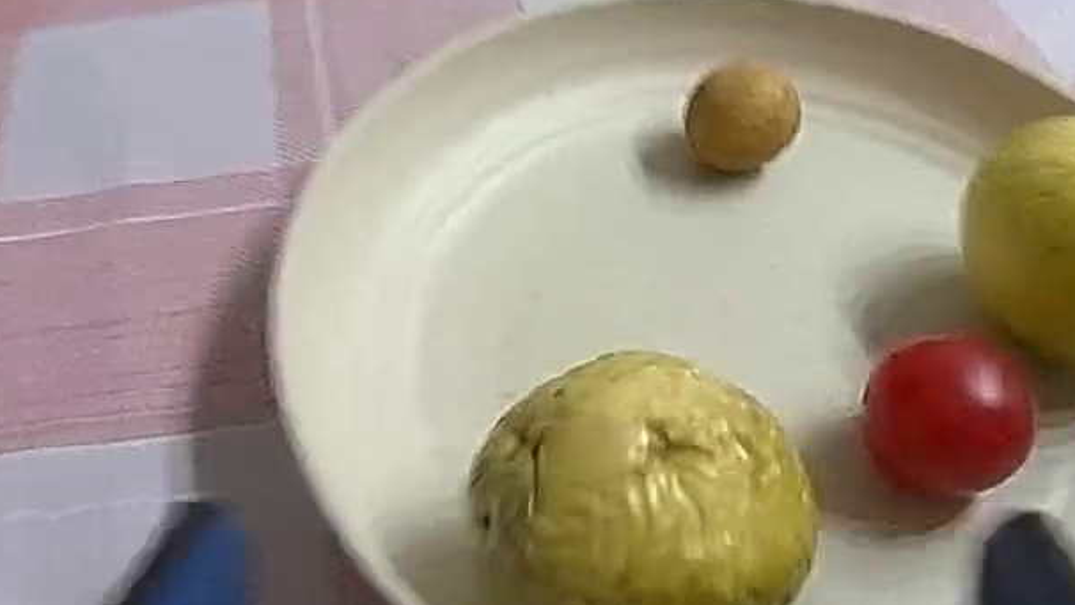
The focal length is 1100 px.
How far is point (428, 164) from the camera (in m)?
0.22
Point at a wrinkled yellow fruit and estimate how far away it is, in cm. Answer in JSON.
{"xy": [641, 518], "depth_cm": 13.3}
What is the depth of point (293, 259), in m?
0.18
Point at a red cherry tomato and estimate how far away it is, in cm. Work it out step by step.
Pixel: (946, 412)
Edges: (951, 330), (951, 506)
Span in pixels = 506 - 330 = 176 px
Physical span: about 3.0 cm
Distance from the camera = focal length * physical span / span in pixels = 1100 * 3.0 / 176 = 18.8 cm
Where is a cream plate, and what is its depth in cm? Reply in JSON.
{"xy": [463, 249], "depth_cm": 21.9}
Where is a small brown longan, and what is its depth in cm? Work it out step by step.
Pixel: (742, 119)
Edges: (682, 120), (802, 120)
Span in pixels = 802 - 682 = 120 px
Physical span: about 2.7 cm
Distance from the camera = focal length * physical span / span in pixels = 1100 * 2.7 / 120 = 24.8 cm
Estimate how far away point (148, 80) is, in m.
0.26
